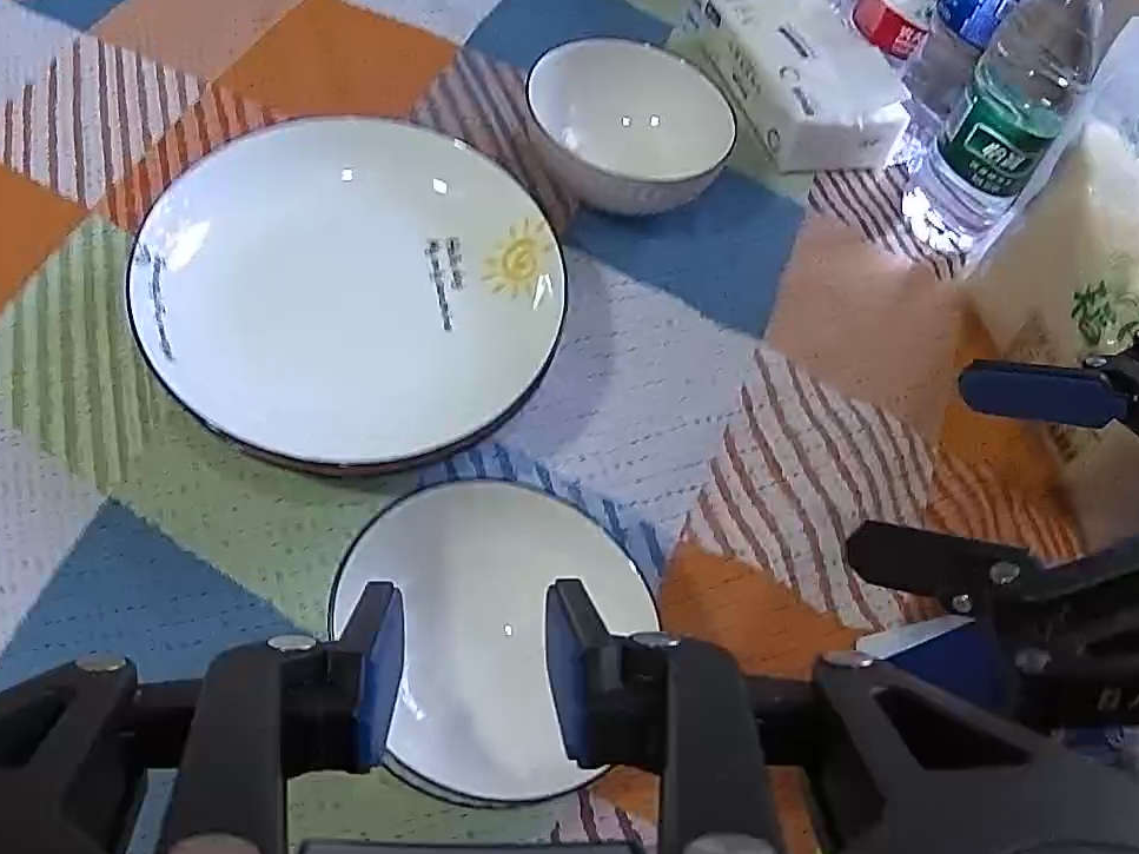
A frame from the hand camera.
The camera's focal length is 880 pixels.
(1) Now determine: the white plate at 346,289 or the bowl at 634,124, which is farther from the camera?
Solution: The bowl.
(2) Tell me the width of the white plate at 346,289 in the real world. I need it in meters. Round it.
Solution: 0.20 meters.
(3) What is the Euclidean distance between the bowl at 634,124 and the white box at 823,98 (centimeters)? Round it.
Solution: 13 centimeters.
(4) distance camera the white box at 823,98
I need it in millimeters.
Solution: 496 millimeters.
